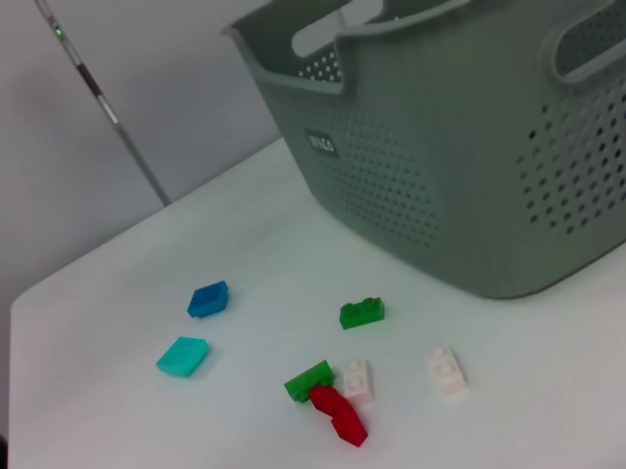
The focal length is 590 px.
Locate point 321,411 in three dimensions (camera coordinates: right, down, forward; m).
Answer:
(0.001, 0.111, 0.377)

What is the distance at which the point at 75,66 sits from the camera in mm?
751

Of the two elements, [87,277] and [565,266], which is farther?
[87,277]

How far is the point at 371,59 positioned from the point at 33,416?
16.60 inches

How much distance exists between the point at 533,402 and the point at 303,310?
20.7 centimetres

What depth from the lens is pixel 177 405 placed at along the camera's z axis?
44.6 centimetres

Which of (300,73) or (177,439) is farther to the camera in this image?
(300,73)

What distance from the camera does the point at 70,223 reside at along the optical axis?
81.3 cm

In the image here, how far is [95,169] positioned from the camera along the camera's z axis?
802mm

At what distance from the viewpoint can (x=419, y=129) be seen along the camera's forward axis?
0.33m

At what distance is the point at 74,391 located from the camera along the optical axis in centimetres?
52.4

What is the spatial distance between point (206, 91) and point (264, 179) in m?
0.16

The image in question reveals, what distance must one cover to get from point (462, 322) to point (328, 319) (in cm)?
10.9

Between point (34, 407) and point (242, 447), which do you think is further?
point (34, 407)

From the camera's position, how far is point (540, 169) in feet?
1.10

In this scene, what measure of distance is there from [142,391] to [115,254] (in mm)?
321

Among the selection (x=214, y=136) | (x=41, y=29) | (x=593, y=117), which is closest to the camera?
(x=593, y=117)

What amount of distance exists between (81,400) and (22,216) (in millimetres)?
373

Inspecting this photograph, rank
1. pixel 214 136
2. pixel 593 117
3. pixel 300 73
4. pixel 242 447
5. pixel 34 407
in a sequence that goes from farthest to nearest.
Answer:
pixel 214 136, pixel 300 73, pixel 34 407, pixel 242 447, pixel 593 117

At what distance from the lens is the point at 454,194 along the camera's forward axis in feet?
1.13

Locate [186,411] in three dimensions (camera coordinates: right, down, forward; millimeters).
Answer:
(-97, 128, 436)

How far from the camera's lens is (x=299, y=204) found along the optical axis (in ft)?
2.14

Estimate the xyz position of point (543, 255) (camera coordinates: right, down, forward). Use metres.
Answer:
(0.137, 0.012, 0.365)
